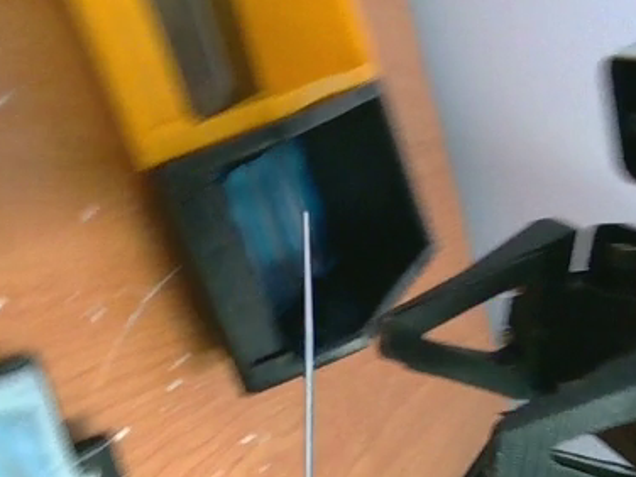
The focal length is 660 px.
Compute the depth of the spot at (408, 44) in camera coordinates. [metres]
About 0.732 m from the camera.
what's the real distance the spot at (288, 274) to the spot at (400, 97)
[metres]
Around 0.328 m.
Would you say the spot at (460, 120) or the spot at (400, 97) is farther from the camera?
The spot at (460, 120), it's more distant.
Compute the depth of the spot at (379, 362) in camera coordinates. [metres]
It's roughly 0.512 m from the lens.
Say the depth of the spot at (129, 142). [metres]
That's 0.335 m.
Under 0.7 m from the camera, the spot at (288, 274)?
yes
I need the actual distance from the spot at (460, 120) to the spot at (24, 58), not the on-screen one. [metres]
Straight line: 0.595 m.
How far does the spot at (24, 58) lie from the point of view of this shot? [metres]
Around 0.292 m.
